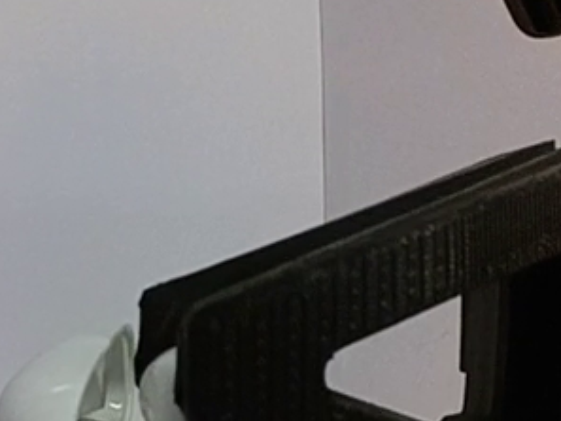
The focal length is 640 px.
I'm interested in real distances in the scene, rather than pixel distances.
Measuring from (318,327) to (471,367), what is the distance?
5.2 cm

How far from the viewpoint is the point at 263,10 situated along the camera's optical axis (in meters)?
0.922

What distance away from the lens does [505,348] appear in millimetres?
103

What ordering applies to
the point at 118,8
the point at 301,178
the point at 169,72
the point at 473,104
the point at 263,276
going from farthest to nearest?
the point at 301,178 > the point at 473,104 > the point at 169,72 > the point at 118,8 > the point at 263,276

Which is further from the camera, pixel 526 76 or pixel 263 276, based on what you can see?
pixel 526 76

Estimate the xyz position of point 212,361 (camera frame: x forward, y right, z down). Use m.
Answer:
(0.068, -0.007, 0.016)

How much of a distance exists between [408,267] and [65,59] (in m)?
0.671

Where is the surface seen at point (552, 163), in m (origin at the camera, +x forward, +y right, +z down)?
(0.077, 0.035, -0.006)

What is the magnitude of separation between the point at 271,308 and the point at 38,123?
0.641 metres

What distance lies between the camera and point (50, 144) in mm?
658

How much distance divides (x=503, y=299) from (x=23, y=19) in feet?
2.124

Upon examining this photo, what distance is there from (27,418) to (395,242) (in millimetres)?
50

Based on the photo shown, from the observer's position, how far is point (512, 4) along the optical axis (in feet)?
0.398

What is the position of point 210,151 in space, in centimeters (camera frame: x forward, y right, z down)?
(84.2, -9.1, -7.7)

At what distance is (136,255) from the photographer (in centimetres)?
75.0

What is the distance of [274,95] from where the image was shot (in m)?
0.941

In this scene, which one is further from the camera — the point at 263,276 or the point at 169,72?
the point at 169,72

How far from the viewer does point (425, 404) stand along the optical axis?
0.918m

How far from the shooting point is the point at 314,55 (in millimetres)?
1016

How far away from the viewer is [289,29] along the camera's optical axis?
38.15 inches

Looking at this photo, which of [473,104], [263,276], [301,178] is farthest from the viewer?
[301,178]

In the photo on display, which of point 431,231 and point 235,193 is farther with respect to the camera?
point 235,193

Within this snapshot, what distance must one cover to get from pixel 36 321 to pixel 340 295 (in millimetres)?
644
